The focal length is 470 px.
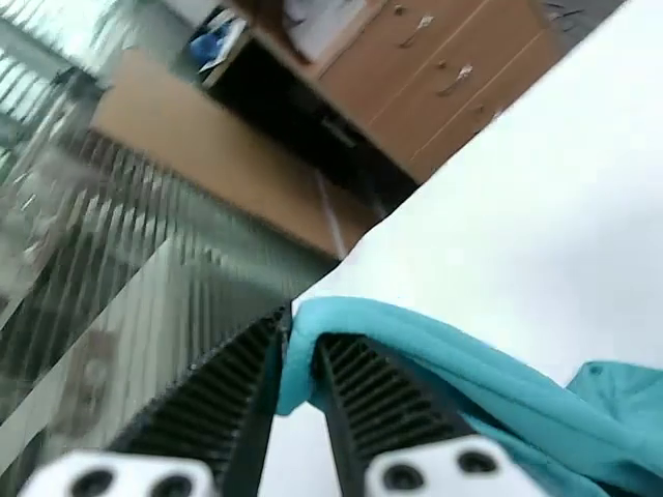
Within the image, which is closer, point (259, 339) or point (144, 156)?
point (259, 339)

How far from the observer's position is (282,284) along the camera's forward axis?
1239 millimetres

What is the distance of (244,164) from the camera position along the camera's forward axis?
4.993ft

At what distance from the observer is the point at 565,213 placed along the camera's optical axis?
42.6 cm

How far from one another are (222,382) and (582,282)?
0.36 m

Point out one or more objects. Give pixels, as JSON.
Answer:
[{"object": "teal shirt", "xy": [498, 382]}]

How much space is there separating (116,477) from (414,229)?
50.0 cm

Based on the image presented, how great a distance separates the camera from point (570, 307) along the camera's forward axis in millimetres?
379

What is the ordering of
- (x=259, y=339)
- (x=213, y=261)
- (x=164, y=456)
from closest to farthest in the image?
(x=164, y=456) → (x=259, y=339) → (x=213, y=261)

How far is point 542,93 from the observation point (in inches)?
20.33

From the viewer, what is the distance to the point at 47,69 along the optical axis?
1.26 metres

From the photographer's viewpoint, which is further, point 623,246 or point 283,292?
point 283,292

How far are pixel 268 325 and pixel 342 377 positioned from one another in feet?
0.09

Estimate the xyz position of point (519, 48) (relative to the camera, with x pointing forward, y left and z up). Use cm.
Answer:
(120.6, -48.3, 51.5)

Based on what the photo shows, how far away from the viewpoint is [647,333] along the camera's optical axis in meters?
0.33

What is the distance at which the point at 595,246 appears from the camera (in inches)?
15.47

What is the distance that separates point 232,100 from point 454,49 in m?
0.97

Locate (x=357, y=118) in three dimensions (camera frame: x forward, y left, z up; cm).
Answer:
(135.0, -7.7, 37.5)
